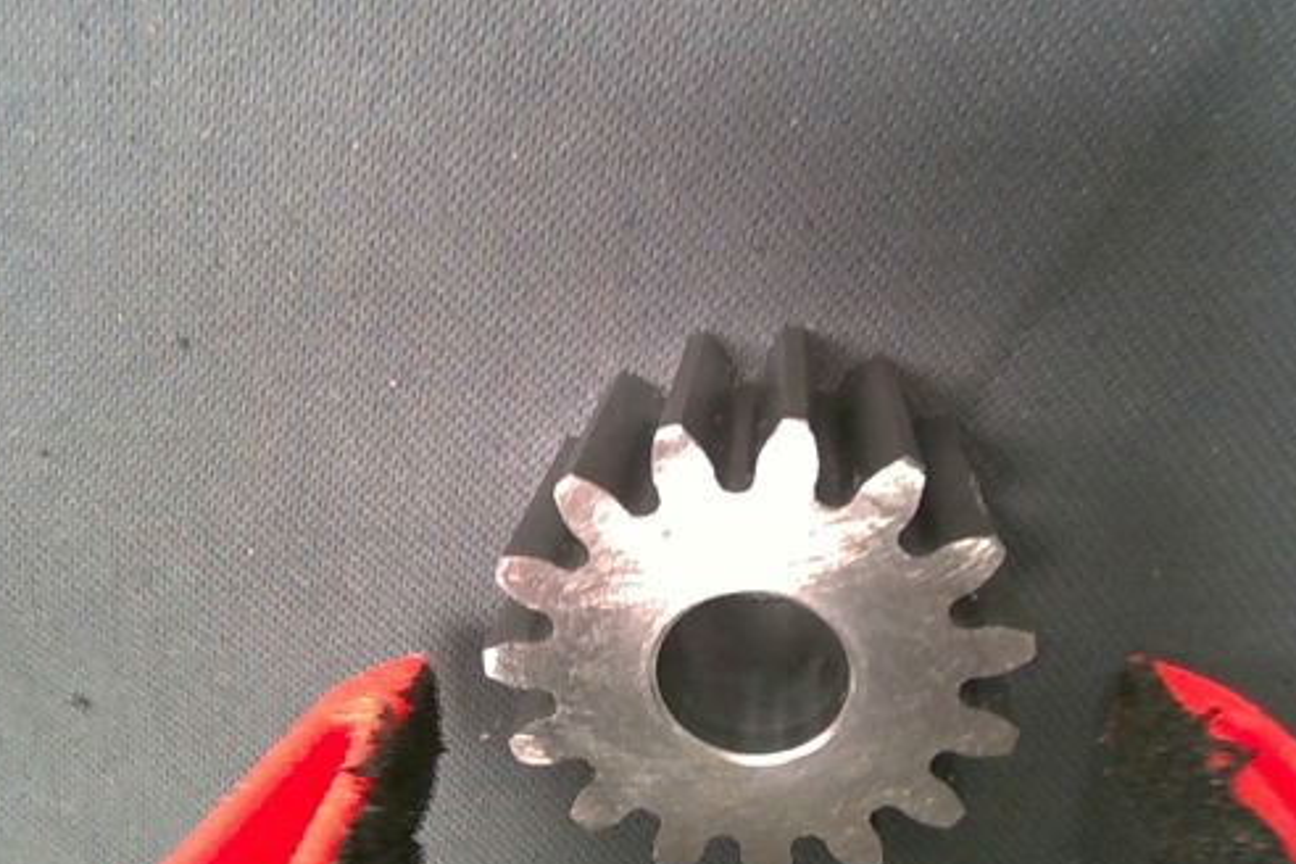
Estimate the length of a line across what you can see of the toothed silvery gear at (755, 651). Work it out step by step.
Real span ≈ 4.0 cm
Edges: (659, 814), (905, 400)
Span in pixels = √((905 - 659)² + (814 - 400)²) = 482 px
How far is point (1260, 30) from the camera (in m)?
0.078
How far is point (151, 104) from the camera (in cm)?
8.8
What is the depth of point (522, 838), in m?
0.116
